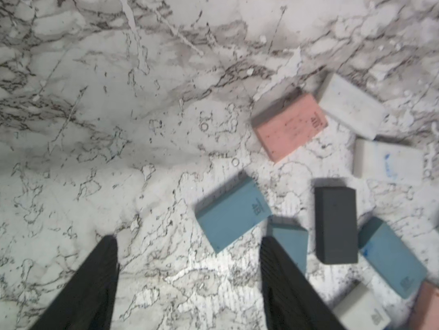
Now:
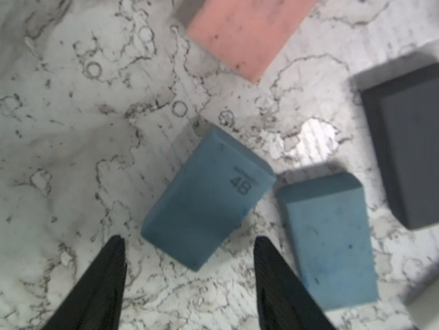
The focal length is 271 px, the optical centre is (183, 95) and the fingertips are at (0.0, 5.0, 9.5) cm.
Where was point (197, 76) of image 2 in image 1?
[249, 150]
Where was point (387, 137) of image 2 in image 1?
[322, 210]
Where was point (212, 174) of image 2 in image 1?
[244, 198]
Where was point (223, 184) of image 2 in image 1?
[248, 205]
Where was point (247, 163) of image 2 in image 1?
[261, 199]
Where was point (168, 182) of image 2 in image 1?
[215, 198]
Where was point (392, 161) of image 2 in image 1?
[322, 226]
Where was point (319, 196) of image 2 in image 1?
[288, 230]
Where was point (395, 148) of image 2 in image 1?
[324, 216]
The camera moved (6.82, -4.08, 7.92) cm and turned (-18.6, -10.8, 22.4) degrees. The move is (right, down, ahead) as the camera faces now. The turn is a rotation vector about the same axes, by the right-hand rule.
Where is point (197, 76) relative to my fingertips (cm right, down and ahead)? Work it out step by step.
In image 1: (249, 150)
Lens distortion: small
Without the rotation = (249, 150) rotated by (18.6, 10.8, -22.4) degrees = (306, 22)
Shift in x = 306 - 197 = 109 px
Pixels from centre = 306 - 183 = 123 px
Depth = (focal length × move right - pixels from centre × move ahead) / shift = (271 × 6.82 - 123 × 7.92) / 109 = (1848.22 - 974.16) / 109 = 874.06 / 109 = 8.0 cm
Right of the camera = (x - centre x) × depth / focal length = (197 - 183) × 8.0 / 271 = 0.4 cm
Down from the camera = (y - centre y) × depth / focal length = (76 - 95) × 8.0 / 271 = -0.6 cm
Offset = (right, down, depth) - fingertips = (0.4, -0.6, 8.0) - (0.0, 5.0, 9.5) = (0.4, -5.6, -1.5) cm
Would closing now pinch that exact spot? no
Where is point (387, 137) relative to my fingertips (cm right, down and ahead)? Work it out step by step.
In image 1: (322, 210)
Lens distortion: small, but non-square pixels can throw off triangulation
Depth by eye ≈ 7.7 cm
Right of the camera = (x - centre x) × depth / focal length = (387 - 183) × 7.7 / 271 = 5.8 cm
Down from the camera = (y - centre y) × depth / focal length = (137 - 95) × 7.7 / 271 = 1.2 cm
Offset = (right, down, depth) - fingertips = (5.8, 1.2, 7.7) - (0.0, 5.0, 9.5) = (5.8, -3.8, -1.8) cm
Would closing now pinch that exact spot? no
